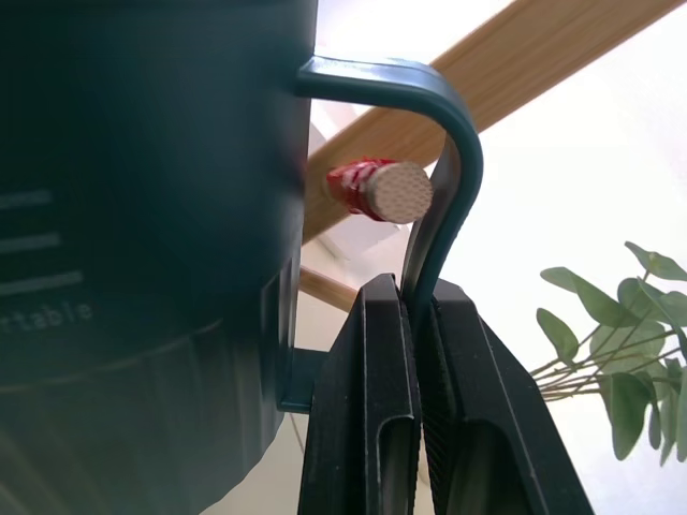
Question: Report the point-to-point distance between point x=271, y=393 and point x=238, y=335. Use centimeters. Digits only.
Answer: 2.7

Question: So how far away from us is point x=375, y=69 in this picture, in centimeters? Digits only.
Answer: 6.2

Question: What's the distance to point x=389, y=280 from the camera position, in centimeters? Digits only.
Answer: 8.6

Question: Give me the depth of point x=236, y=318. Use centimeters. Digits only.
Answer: 7.8

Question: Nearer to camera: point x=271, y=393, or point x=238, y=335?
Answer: point x=238, y=335

